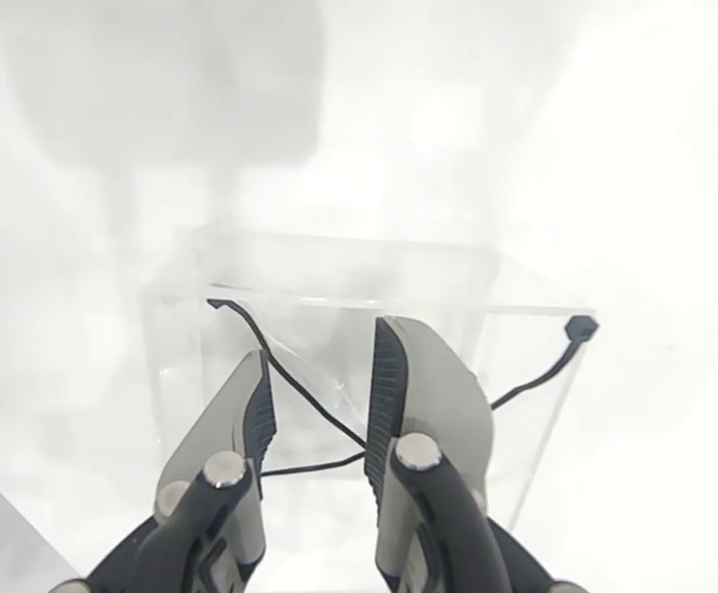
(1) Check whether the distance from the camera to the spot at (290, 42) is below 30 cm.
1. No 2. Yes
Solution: 2
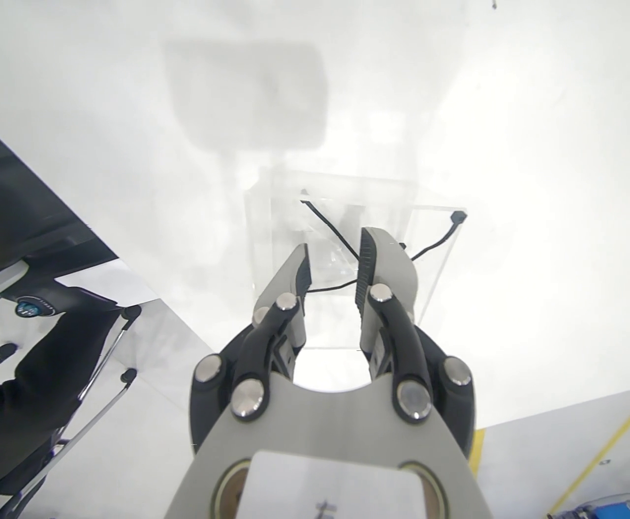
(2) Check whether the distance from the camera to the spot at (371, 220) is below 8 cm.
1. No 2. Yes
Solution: 1
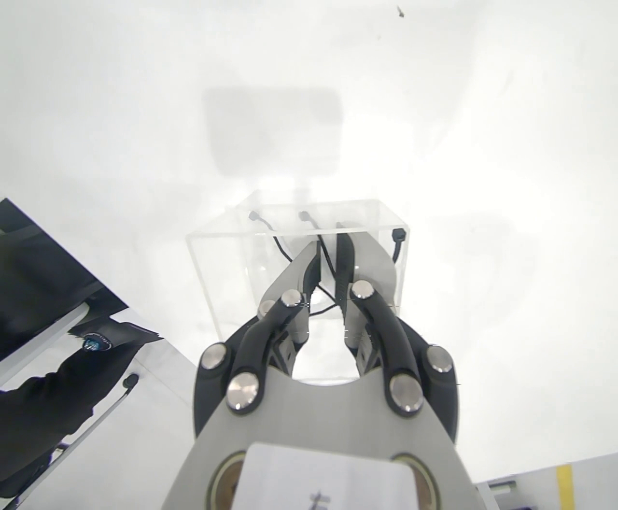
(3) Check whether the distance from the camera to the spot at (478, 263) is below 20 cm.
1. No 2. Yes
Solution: 2
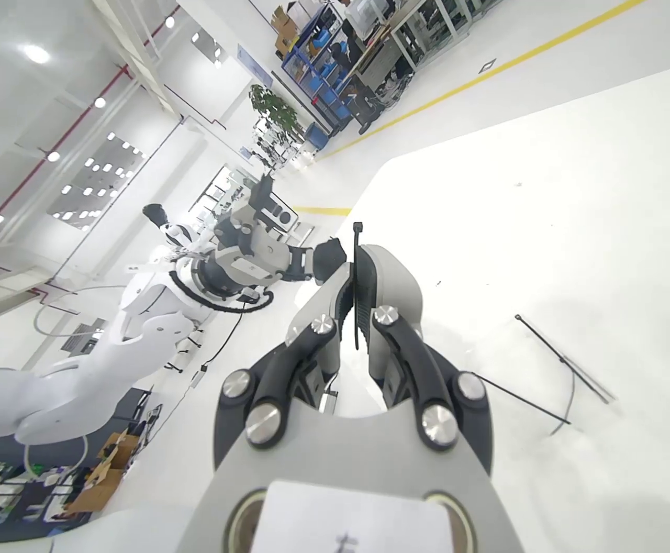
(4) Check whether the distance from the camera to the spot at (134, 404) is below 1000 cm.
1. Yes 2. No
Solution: 1
